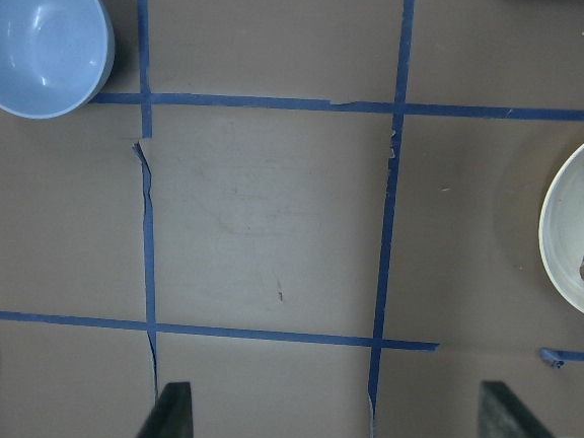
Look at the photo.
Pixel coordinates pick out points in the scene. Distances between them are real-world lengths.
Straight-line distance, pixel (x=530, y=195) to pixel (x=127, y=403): 49 cm.
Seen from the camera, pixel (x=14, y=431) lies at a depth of 56 cm.
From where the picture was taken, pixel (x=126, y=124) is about 47 cm away.
